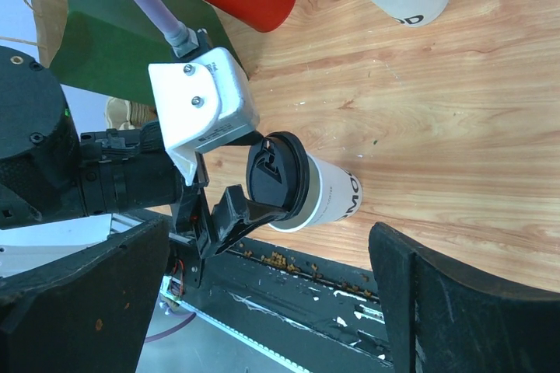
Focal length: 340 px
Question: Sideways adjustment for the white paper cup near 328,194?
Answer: Right: 5.3cm.

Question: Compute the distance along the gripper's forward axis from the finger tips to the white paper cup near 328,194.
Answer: Roughly 12.5cm.

